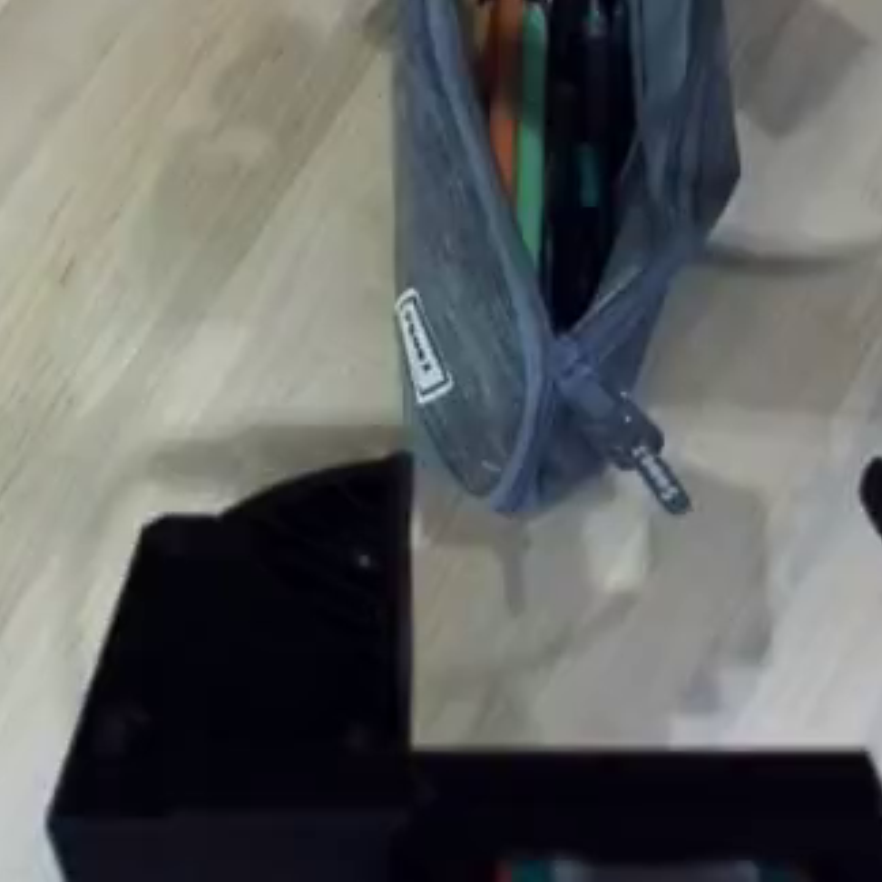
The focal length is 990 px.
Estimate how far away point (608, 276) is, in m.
0.334
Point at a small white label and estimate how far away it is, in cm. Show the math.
Pixel: (434, 382)
Edges: (398, 300), (438, 398)
Apparent size = √((438 − 398)² + (398 − 300)²) = 106 px
Physical size ≈ 3.7 cm
Depth = focal length × physical size / apparent size = 990 × 3.7 / 106 = 34.6 cm
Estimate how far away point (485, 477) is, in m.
0.330
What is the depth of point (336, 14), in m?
0.400
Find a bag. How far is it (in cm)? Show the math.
Pixel: (524, 417)
Edges: (398, 208), (722, 208)
Apparent size = 722 − 398 = 324 px
Physical size ≈ 10.3 cm
Depth = focal length × physical size / apparent size = 990 × 10.3 / 324 = 31.5 cm
